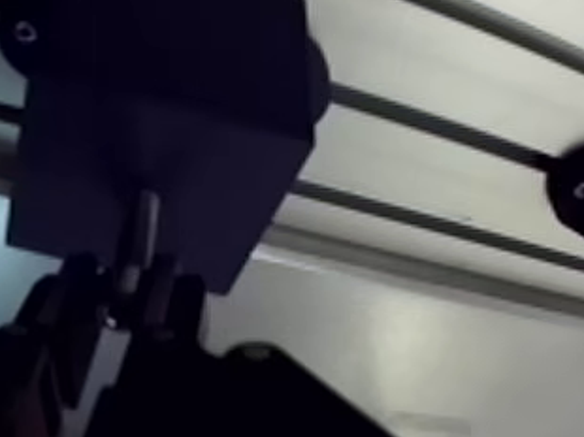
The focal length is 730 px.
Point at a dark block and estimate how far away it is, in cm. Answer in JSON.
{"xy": [170, 61], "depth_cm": 18.7}
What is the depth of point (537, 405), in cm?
41.9
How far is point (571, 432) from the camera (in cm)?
45.0
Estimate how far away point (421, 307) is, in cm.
34.0
